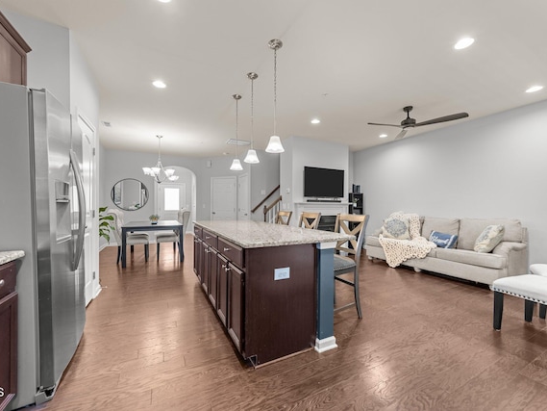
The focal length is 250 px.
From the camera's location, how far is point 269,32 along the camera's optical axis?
2228 millimetres

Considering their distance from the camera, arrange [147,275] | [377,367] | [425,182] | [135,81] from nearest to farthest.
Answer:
[377,367] → [135,81] → [147,275] → [425,182]

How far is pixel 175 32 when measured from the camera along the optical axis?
7.35 feet

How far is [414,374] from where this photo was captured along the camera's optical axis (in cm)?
161

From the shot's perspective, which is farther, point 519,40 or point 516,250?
point 516,250

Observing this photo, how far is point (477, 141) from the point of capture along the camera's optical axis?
432 cm

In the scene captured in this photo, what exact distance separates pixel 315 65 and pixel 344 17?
0.73m

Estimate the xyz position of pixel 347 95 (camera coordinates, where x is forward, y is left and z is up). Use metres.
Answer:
(3.50, -1.06, 1.56)

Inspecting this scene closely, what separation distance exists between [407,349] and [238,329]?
131 cm

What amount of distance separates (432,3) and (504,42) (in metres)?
1.06

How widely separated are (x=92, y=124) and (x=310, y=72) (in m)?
2.66

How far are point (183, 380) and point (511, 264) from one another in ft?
14.1

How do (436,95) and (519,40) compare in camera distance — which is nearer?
(519,40)

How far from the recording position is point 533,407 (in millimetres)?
1336

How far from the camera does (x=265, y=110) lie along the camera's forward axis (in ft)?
13.4

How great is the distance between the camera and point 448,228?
14.7 ft

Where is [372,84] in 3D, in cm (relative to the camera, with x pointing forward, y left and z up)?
(315, -128, 156)

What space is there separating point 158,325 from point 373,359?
1.87m

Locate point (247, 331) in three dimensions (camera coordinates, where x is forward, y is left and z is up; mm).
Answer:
(1676, 171, -849)

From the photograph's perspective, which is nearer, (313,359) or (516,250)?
(313,359)

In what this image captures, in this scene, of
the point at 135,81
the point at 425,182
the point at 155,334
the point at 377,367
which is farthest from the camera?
the point at 425,182

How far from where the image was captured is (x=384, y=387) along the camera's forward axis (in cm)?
151

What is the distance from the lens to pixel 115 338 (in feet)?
6.88
